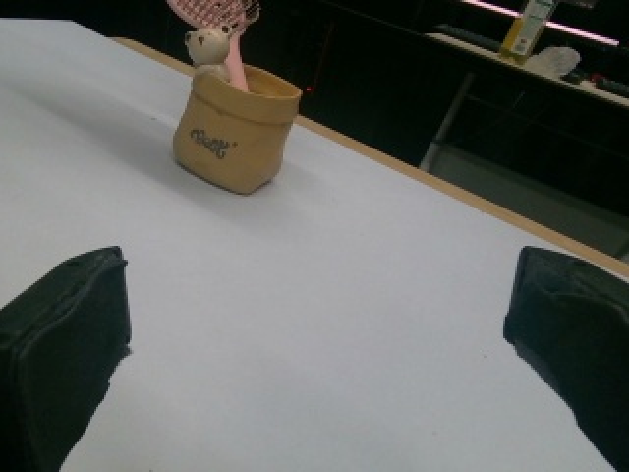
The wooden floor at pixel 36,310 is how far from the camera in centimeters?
I don't see any wooden floor in this image.
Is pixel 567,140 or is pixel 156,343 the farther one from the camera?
Farther: pixel 567,140
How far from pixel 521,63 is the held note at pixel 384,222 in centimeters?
I can't answer that: there isn't a held note in the photo.
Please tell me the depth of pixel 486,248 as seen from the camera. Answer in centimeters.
Close to 37.1cm.
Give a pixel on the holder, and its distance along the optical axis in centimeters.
232,128, 29.1cm
